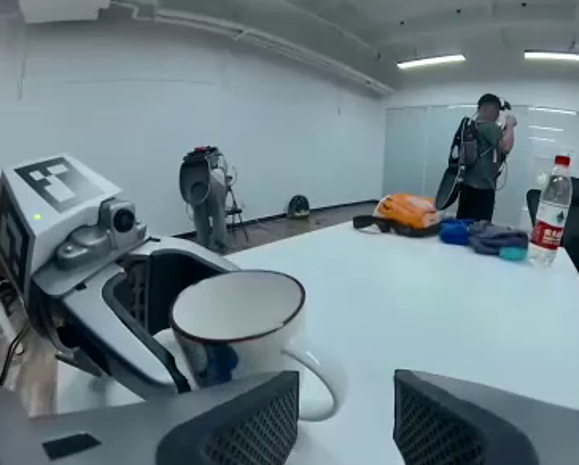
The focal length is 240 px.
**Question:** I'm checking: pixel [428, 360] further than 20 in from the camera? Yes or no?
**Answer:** no

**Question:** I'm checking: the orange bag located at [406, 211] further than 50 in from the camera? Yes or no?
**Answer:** no

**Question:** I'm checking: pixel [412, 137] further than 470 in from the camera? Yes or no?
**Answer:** no

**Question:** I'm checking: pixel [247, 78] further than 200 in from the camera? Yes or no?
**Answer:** no

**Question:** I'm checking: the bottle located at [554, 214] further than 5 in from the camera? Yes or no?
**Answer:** yes

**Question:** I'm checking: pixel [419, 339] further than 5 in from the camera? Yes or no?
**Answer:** yes

